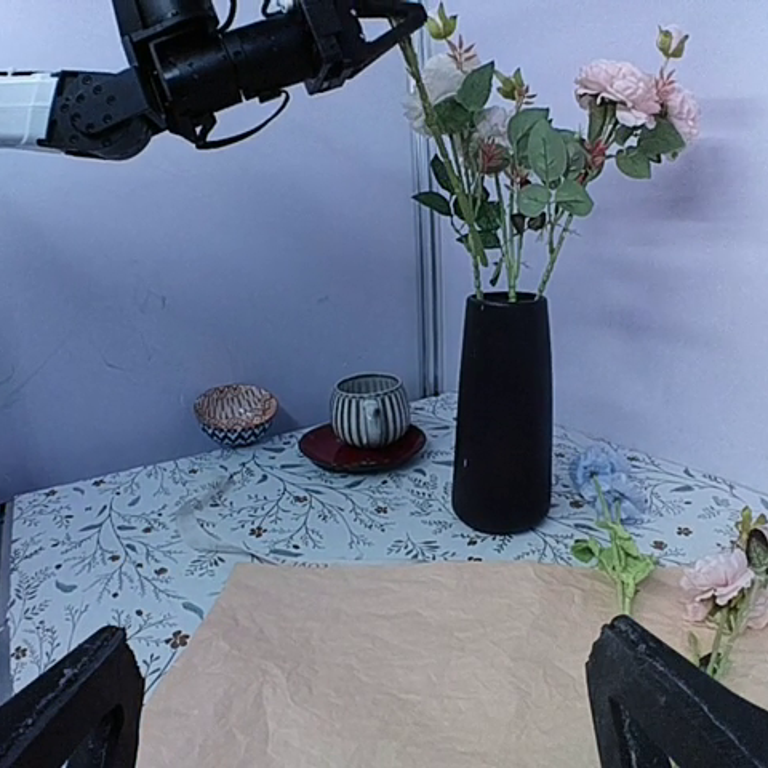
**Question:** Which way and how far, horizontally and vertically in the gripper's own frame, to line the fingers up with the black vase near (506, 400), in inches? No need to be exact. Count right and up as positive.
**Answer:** [5, -5]

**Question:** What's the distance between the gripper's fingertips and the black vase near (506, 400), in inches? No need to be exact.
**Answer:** 15

